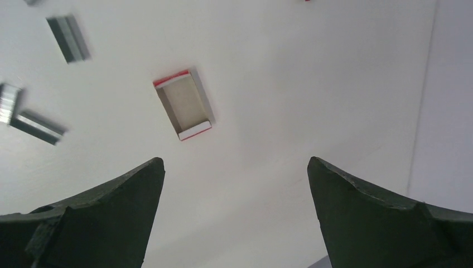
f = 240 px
Query: Width of the small open box please.
Result: 45 mm.
Query: What is the distance between the camera and the small open box?
Result: 257 mm.
Query: Before I pick it up, is the staples wider than 30 mm?
Result: No.
Query: How big is the small open box along its longest side?
Result: 70 mm.
Query: Find the depth of the staples.
Result: 195 mm.
